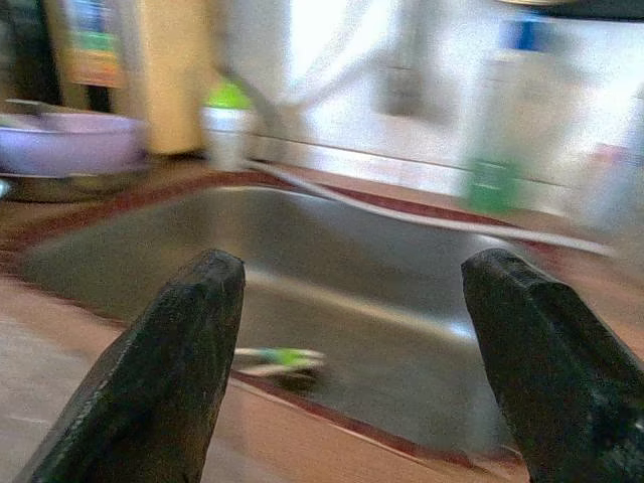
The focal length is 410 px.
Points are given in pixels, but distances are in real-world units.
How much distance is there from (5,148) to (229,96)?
23.4 cm

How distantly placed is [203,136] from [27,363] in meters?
0.43

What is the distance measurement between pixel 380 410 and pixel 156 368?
1.167ft

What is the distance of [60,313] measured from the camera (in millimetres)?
221

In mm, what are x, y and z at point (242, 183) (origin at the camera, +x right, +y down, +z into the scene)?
(-100, -66, 515)

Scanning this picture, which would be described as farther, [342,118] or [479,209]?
[342,118]

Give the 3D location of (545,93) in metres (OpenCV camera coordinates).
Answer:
(0.230, -0.145, 0.409)

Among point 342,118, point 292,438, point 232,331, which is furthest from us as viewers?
point 342,118

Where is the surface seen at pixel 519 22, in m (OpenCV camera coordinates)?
(0.199, -0.212, 0.400)

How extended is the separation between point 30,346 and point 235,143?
14.20 inches

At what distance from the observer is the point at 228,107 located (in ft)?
1.60

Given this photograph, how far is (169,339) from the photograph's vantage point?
0.07 m

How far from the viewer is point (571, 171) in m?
0.46

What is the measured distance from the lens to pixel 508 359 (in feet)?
0.27

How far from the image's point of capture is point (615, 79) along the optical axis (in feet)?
1.37

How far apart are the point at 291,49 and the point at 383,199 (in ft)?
0.80

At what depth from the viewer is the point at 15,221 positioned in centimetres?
32.4

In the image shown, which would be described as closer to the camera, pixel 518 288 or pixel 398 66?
pixel 518 288

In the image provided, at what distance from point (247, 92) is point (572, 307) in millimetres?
576

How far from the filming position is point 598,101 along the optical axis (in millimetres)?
427

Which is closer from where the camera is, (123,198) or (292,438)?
(292,438)

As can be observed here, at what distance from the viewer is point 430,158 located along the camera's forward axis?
51.5 centimetres

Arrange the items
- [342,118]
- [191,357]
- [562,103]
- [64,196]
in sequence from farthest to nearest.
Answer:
[342,118] → [562,103] → [64,196] → [191,357]
